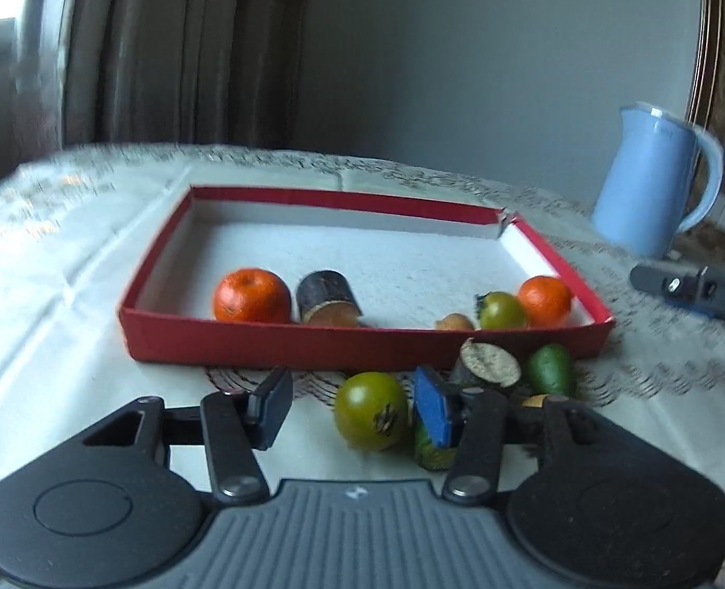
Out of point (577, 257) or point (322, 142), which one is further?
point (322, 142)

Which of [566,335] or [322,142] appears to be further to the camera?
[322,142]

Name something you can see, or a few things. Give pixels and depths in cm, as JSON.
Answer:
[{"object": "green round fruit", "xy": [502, 311], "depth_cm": 24.0}, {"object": "red shallow box", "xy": [367, 348], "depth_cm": 20.0}, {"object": "green oval fruit", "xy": [550, 369], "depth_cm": 20.4}]

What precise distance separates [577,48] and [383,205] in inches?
41.48

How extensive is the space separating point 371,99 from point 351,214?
966mm

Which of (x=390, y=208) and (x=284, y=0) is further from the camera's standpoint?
(x=284, y=0)

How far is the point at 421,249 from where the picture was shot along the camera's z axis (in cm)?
35.2

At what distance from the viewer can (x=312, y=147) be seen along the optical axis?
128.9 centimetres

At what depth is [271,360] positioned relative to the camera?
19.7 centimetres

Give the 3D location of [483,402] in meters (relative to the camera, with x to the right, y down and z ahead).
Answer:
(0.032, 0.028, 0.096)

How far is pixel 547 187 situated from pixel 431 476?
3.869 ft

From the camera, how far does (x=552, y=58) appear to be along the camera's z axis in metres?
0.922

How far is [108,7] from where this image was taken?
45.4 centimetres

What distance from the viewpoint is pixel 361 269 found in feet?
1.005

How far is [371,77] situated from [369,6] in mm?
251

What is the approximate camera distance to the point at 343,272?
0.976 ft

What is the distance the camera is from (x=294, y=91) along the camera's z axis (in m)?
1.200

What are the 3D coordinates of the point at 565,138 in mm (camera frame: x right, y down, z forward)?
(634, -478, 1022)
